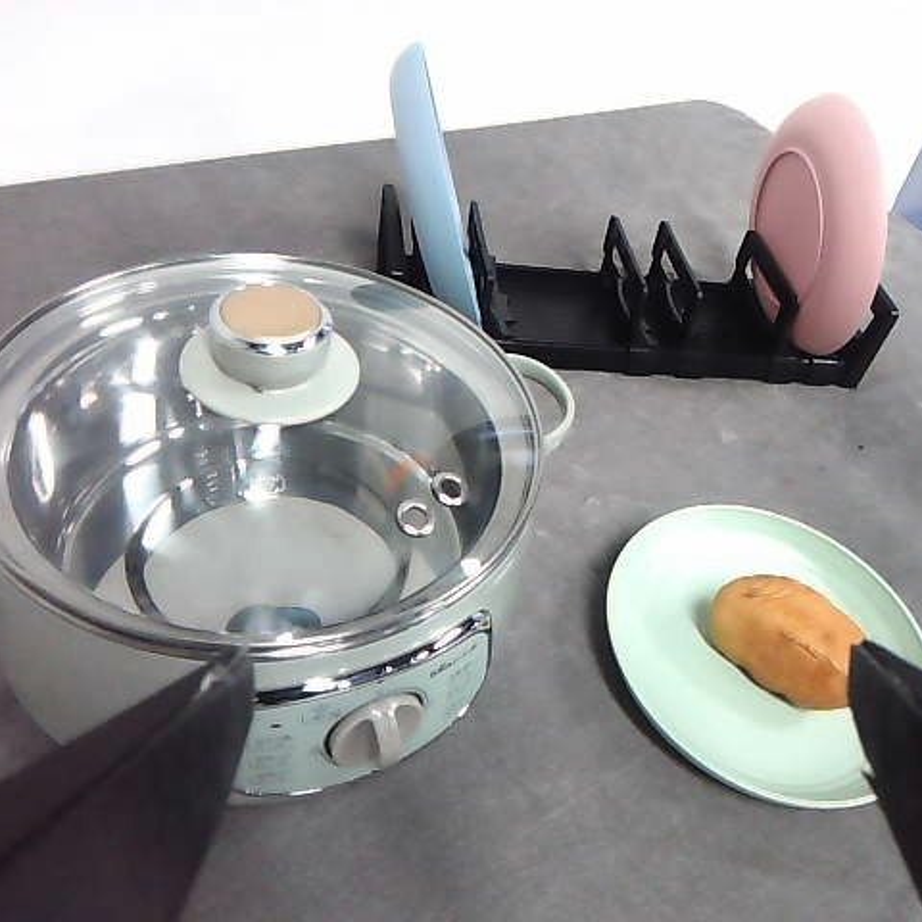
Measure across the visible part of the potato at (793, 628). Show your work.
Physical size ≈ 6.3 cm
Edges: (761, 685), (815, 590)
Size in pixels = √((815 - 761)² + (685 - 590)²) = 109 px
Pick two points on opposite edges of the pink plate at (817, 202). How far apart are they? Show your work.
Physical size ≈ 19.2 cm
Edges: (806, 103), (833, 351)
Size in pixels = √((833 - 806)² + (351 - 103)²) = 249 px
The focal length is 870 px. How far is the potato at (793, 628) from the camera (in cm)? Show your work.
Distance = focal length × physical size / size in pixels = 870 × 6.3 / 109 = 50.3 cm
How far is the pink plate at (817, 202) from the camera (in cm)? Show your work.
Distance = focal length × physical size / size in pixels = 870 × 19.2 / 249 = 67.1 cm
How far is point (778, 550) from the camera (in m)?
0.584
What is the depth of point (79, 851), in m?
0.074
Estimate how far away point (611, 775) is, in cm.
45.3
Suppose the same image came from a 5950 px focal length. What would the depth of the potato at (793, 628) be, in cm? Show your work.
Distance = focal length × physical size / size in pixels = 5950 × 6.3 / 109 = 343.9 cm
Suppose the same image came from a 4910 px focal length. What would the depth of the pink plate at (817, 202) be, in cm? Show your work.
Distance = focal length × physical size / size in pixels = 4910 × 19.2 / 249 = 378.6 cm
